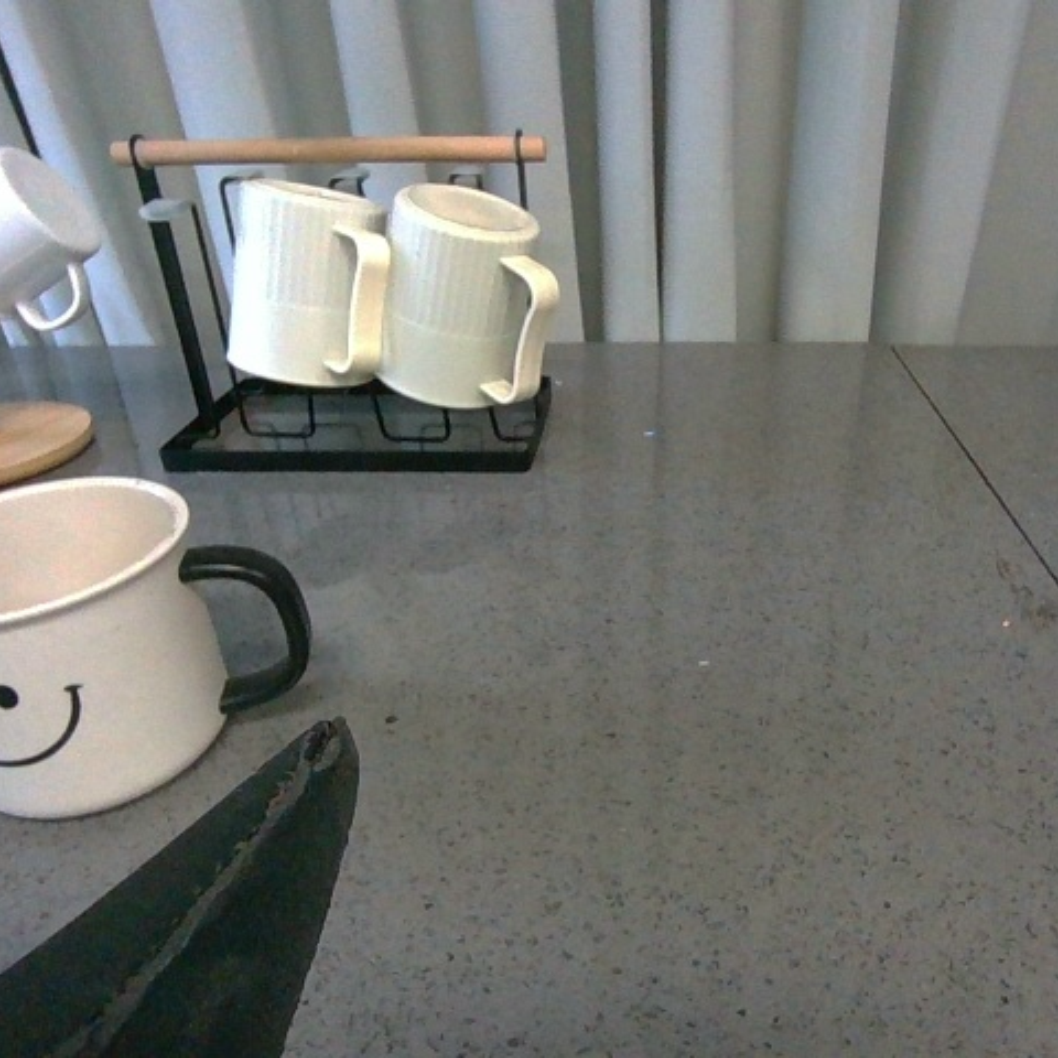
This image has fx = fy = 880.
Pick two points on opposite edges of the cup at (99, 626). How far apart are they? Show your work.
Real size ~ 11.5 cm
Edges: (52, 484), (153, 787)
Apparent size = sqrt((153 - 52)**2 + (787 - 484)**2) = 319 px
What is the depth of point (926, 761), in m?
0.311
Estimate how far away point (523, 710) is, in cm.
33.6
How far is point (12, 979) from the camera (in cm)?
6.3
